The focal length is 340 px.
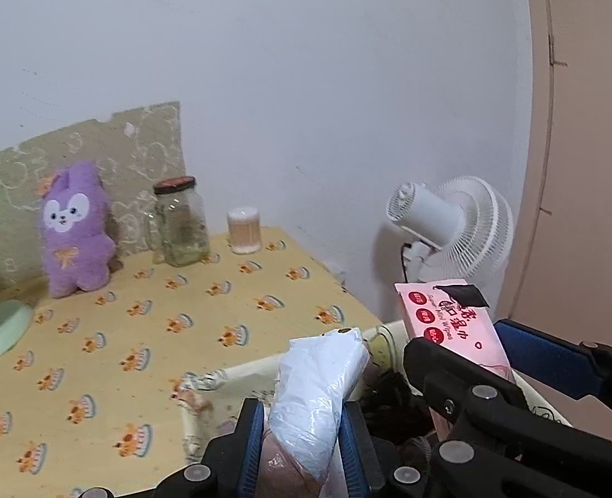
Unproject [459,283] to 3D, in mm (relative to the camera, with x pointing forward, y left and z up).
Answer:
(156, -75, -14)

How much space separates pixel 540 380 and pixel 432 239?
62.8 cm

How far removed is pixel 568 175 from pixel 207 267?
3.475ft

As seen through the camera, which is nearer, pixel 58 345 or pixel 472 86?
pixel 58 345

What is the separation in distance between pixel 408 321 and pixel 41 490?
318 millimetres

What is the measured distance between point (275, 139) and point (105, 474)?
626mm

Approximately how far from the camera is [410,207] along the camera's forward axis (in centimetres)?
65.1

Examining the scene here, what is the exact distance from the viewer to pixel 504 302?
45.21 inches

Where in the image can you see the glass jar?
(178,221)

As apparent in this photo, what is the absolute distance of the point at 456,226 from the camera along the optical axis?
2.255 ft

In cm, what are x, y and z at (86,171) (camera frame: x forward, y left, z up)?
(49.6, 37.3, 15.5)

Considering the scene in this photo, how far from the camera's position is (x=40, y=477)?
0.592ft

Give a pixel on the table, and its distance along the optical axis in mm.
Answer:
(72, 355), 339 mm

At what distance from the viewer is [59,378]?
30.0 cm

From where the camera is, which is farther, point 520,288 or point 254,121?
point 520,288

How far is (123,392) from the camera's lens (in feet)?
0.942

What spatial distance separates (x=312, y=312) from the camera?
16.32 inches

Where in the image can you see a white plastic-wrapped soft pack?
(319, 399)

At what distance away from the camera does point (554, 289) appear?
93.1cm

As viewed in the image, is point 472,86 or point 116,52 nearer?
point 116,52

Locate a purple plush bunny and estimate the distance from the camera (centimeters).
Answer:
(75,232), 46.2 centimeters
